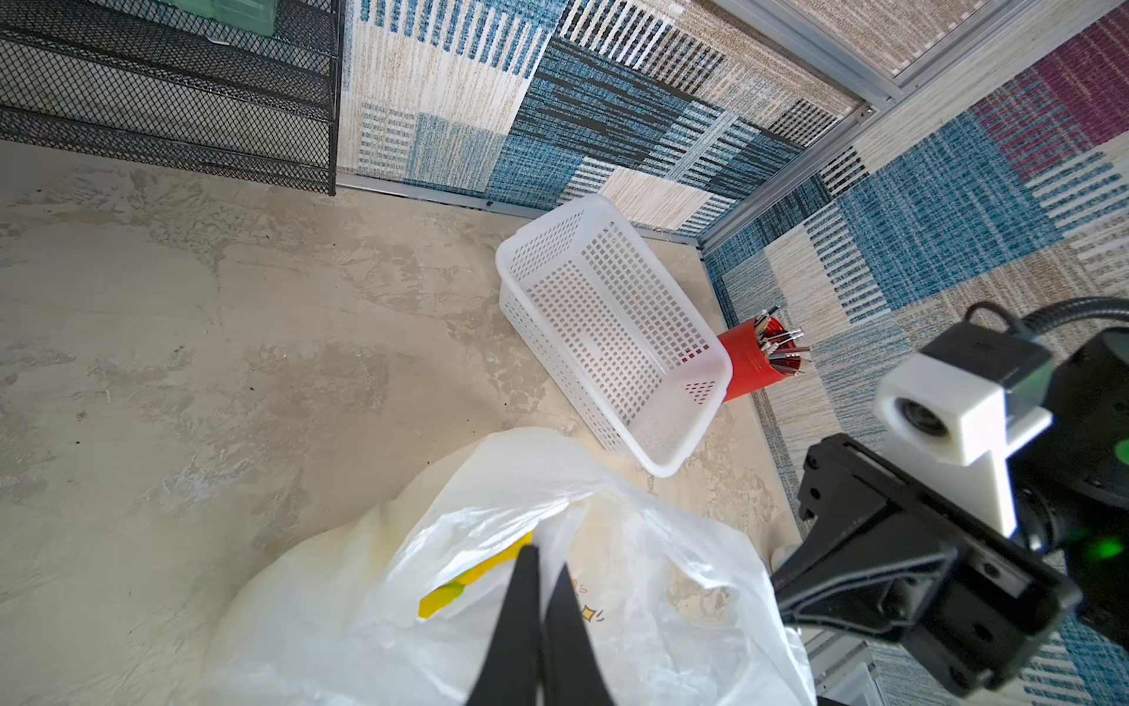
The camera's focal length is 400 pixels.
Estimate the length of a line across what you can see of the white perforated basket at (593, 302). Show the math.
Physical size ≈ 36.1 cm
Edge pixels: (532, 221), (698, 442)
Apparent size = sqrt((698 - 532)^2 + (442 - 221)^2) = 276 px
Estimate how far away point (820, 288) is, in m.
0.758
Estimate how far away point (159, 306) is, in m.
0.403
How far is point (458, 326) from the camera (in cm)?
55.2
